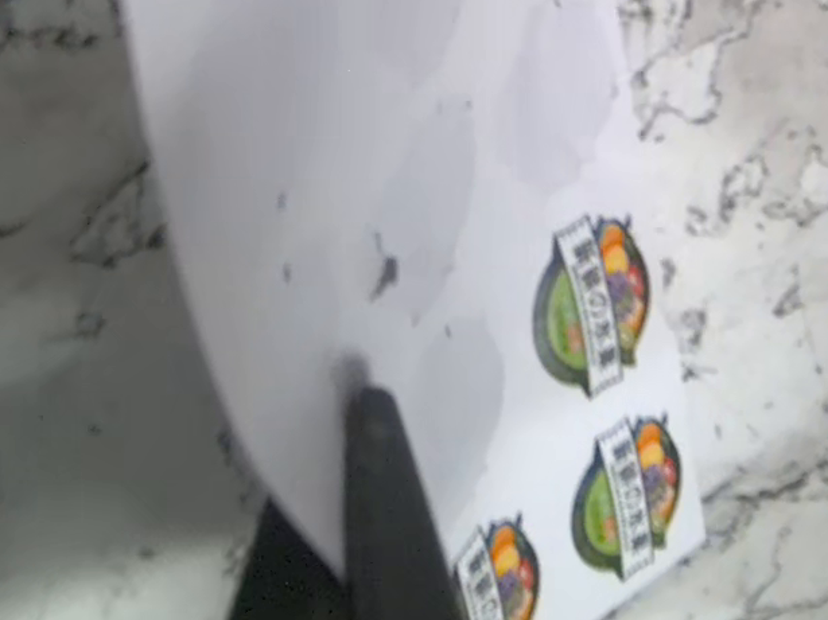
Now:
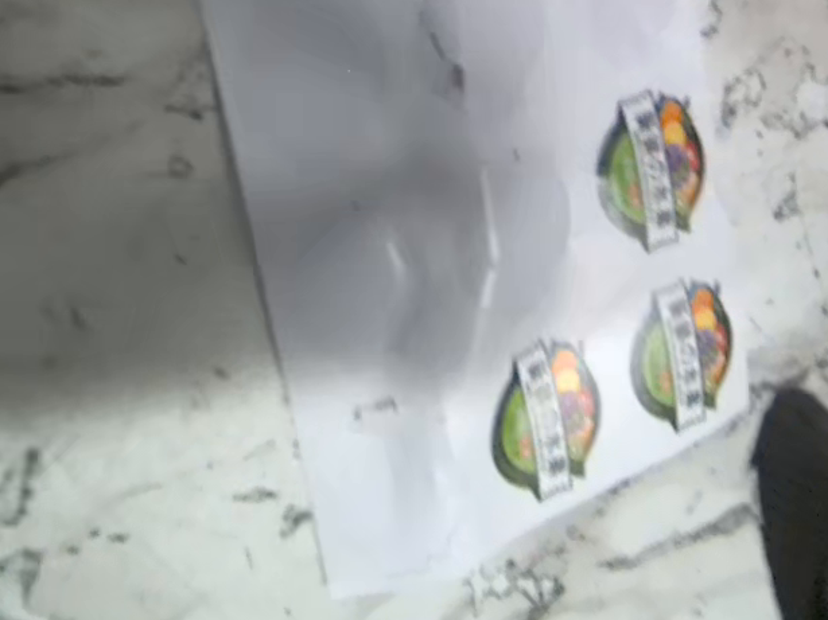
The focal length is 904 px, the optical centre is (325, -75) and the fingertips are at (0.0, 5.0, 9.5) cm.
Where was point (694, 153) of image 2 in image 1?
[638, 278]
